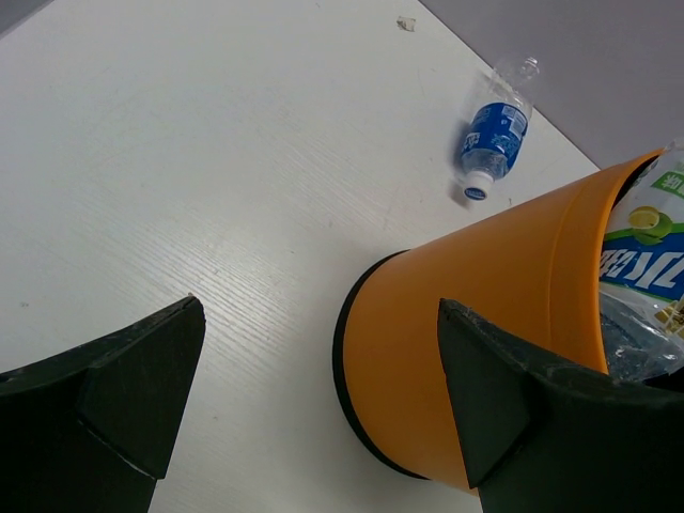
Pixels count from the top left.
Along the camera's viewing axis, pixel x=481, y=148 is 479 mm out.
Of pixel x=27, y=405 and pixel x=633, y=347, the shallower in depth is pixel x=27, y=405.
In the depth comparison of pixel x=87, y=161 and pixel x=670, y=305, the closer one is pixel x=670, y=305.
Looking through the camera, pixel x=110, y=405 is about 89 mm away.
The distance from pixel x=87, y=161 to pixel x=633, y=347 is 399 mm.
